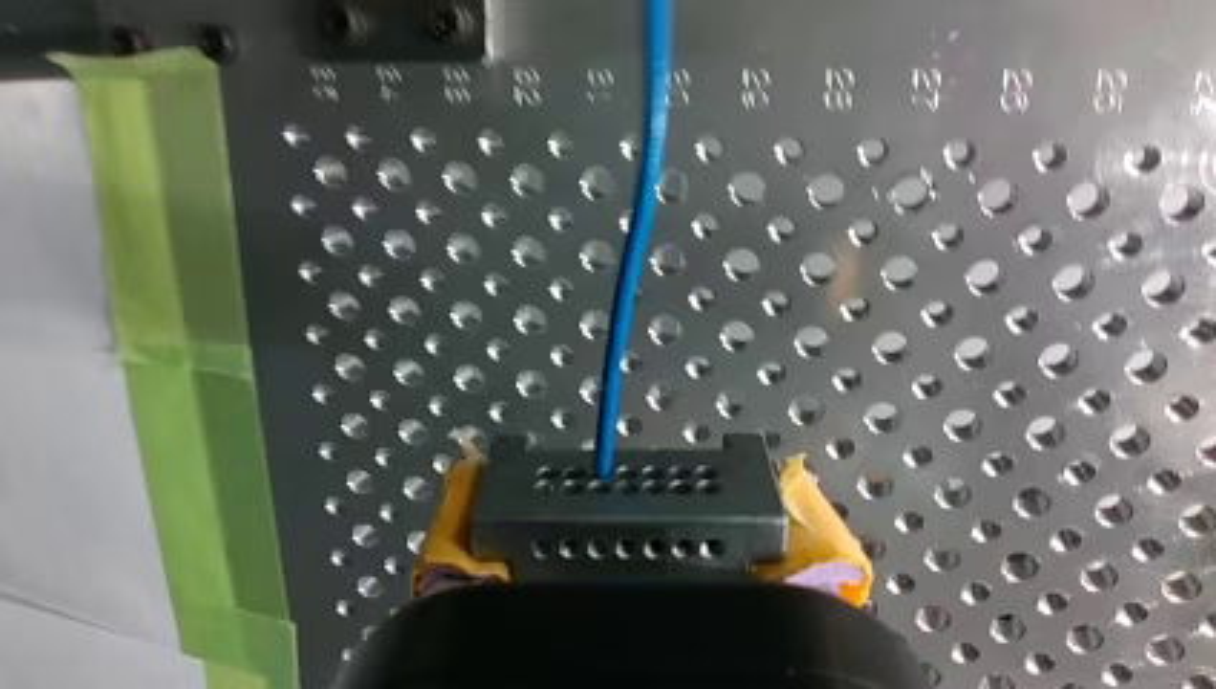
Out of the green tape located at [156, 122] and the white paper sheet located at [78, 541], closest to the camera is the green tape.
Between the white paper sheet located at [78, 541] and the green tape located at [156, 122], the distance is 17 centimetres.
